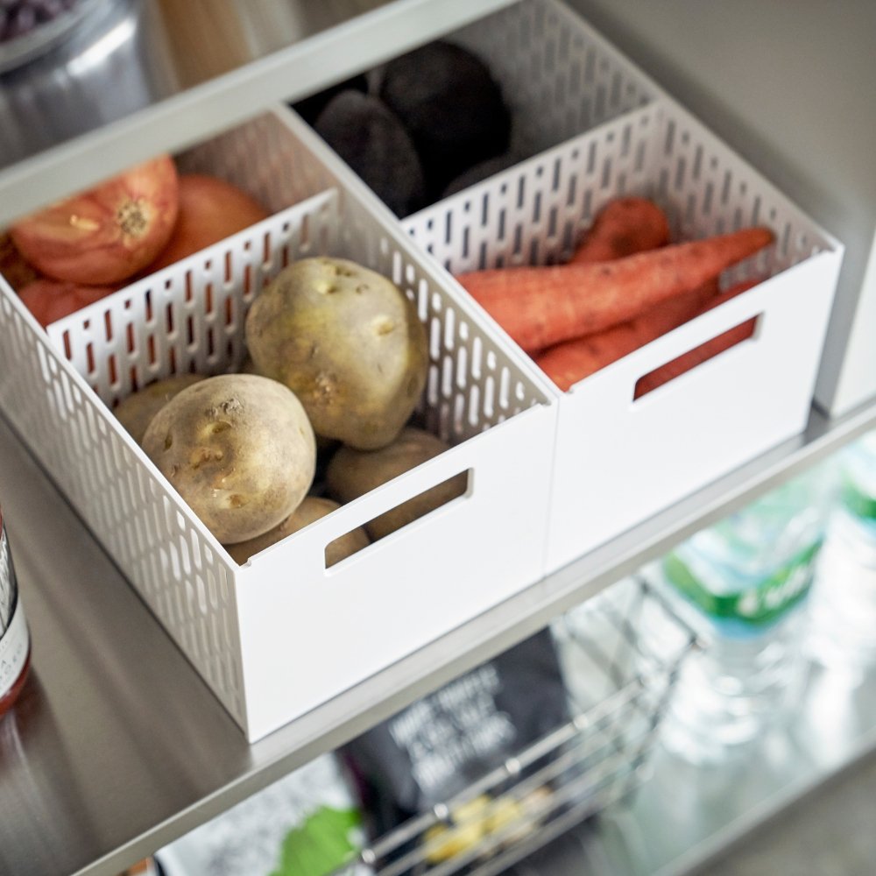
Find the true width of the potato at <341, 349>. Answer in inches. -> 2.6
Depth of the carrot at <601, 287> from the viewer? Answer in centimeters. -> 105.7
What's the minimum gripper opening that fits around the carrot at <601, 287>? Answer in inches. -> 1.2
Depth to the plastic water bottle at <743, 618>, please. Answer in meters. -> 1.352
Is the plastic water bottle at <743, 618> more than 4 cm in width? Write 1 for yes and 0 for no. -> 1
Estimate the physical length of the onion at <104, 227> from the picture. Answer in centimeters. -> 7.5
